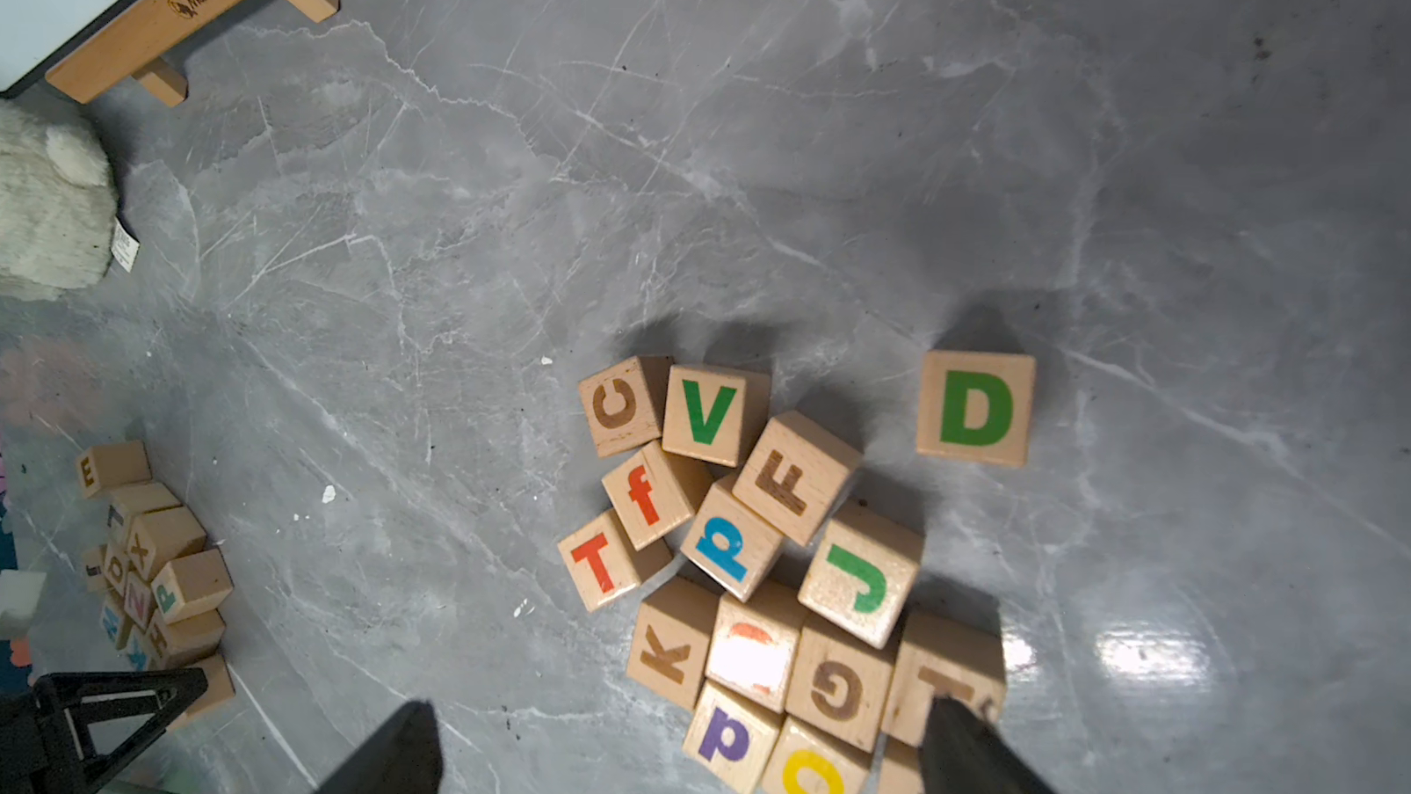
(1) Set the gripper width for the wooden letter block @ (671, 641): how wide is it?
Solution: 0.029 m
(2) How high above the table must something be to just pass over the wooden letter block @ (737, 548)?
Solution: 0.030 m
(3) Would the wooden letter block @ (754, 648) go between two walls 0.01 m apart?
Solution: no
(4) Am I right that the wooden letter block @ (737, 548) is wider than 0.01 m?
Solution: yes
